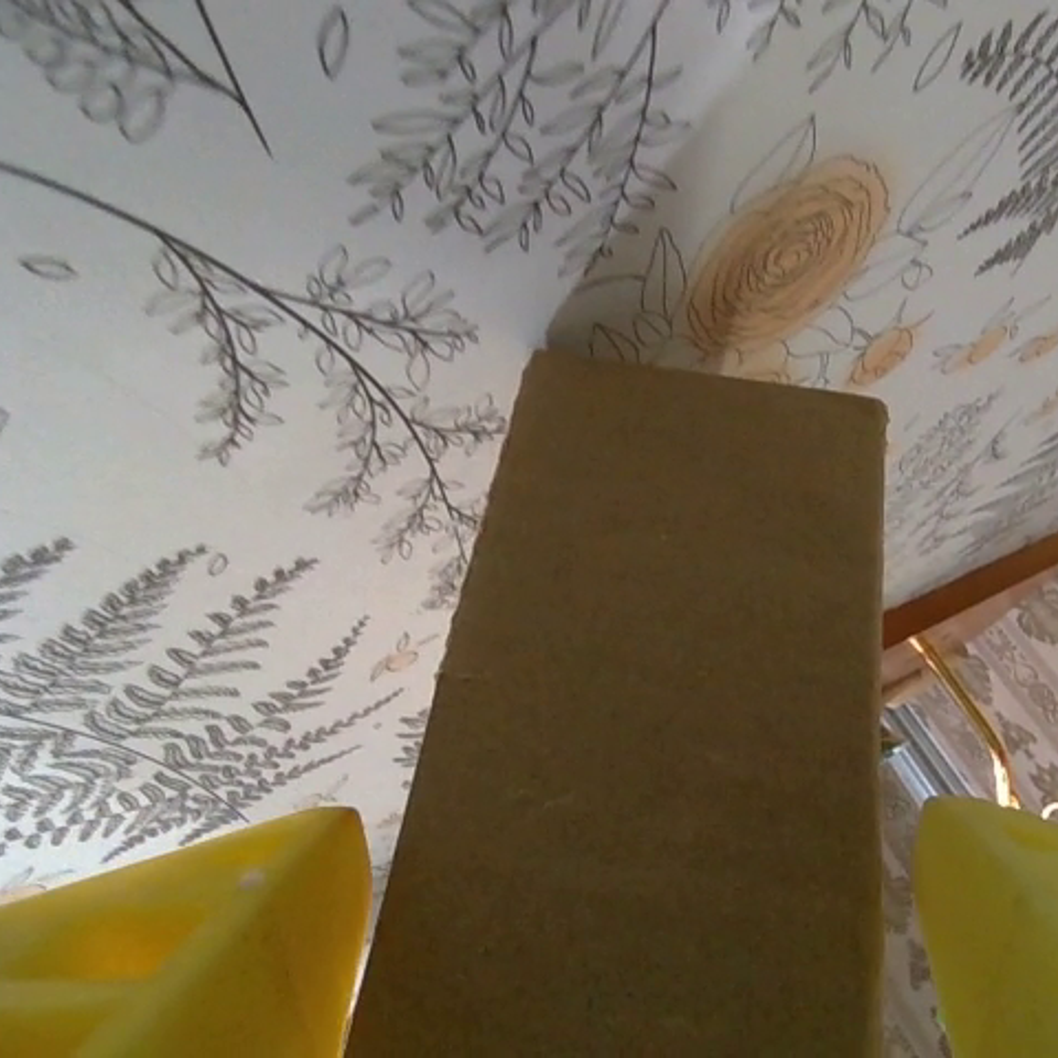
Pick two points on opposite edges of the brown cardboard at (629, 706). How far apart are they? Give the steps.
Physical size: about 4.7 cm
Edges: (435, 705), (876, 708)
Size in pixels = sqrt((876 - 435)^2 + (708 - 705)^2) = 441 px
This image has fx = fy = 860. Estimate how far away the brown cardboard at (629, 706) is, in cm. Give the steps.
Depth = focal length * physical size / size in pixels = 860 * 4.7 / 441 = 9.2 cm
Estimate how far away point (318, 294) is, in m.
0.098
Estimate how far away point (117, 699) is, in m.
0.145
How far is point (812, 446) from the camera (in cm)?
10.7
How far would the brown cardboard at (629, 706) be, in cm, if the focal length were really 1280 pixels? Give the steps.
Depth = focal length * physical size / size in pixels = 1280 * 4.7 / 441 = 13.6 cm
